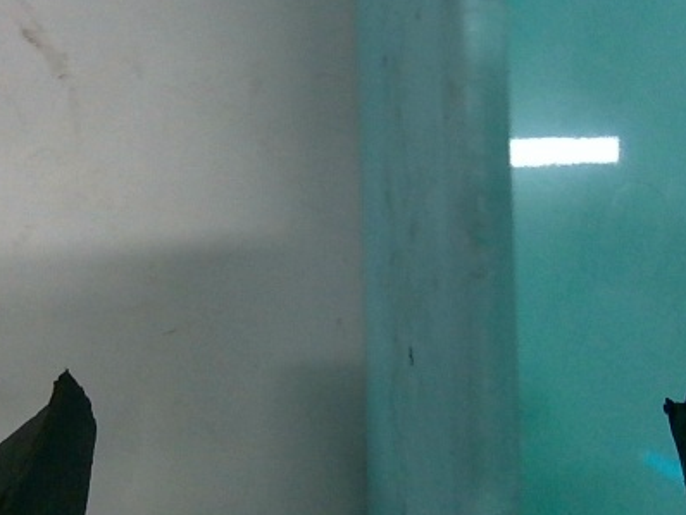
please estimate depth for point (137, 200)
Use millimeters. around 142mm
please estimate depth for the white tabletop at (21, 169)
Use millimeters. around 139mm
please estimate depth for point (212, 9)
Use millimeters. around 145mm
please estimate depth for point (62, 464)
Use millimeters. around 88mm
